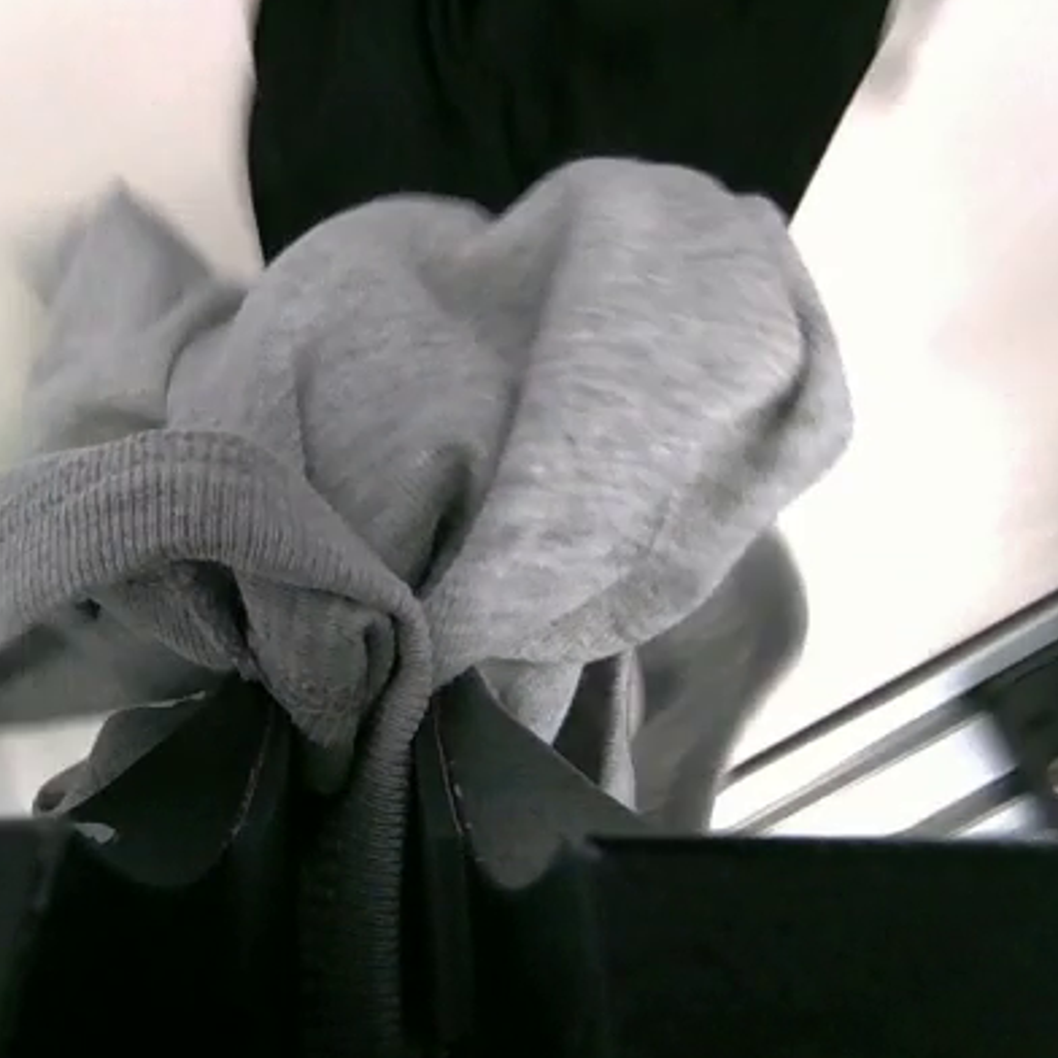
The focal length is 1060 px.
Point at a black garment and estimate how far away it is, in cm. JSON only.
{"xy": [489, 14], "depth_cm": 31.3}
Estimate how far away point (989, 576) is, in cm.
34.2
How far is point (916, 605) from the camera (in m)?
0.34
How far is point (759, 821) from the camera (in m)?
0.34
